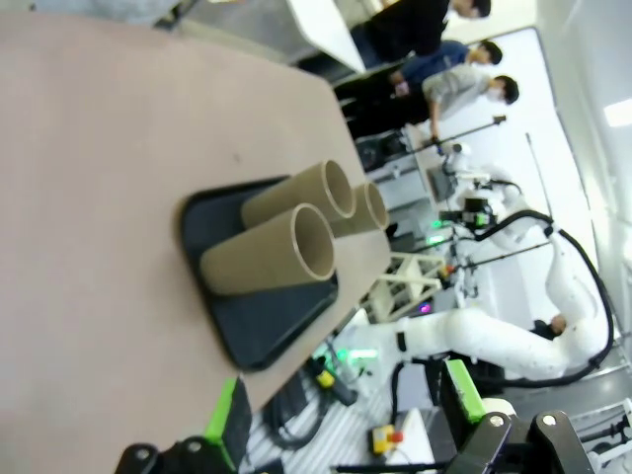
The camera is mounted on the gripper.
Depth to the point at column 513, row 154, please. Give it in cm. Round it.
301 centimetres, roughly.
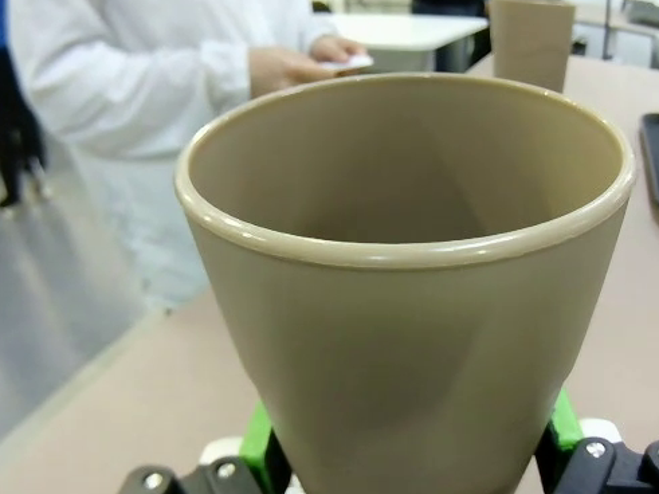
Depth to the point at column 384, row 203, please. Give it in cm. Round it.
12 centimetres, roughly.
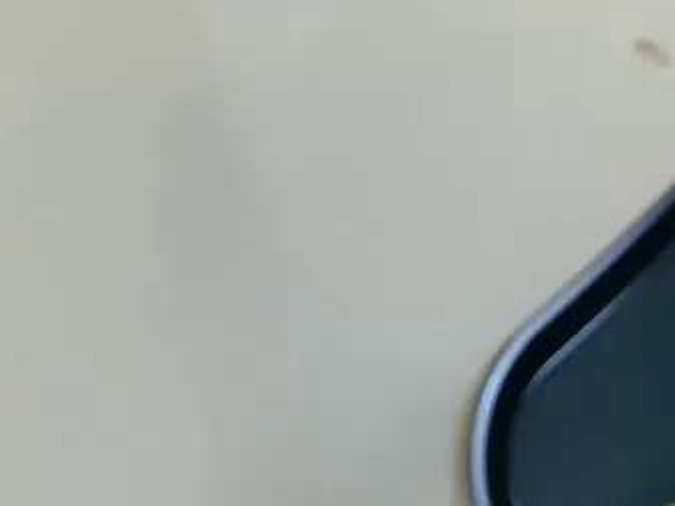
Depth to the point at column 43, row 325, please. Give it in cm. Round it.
26 centimetres, roughly.
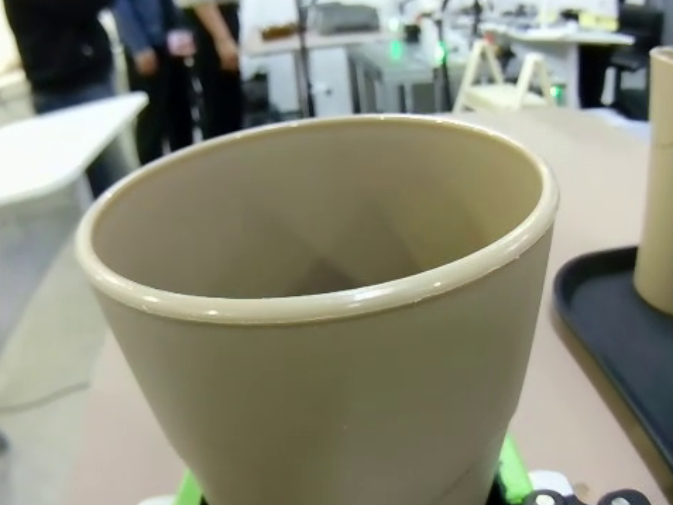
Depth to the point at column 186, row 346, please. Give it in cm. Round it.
6 centimetres, roughly.
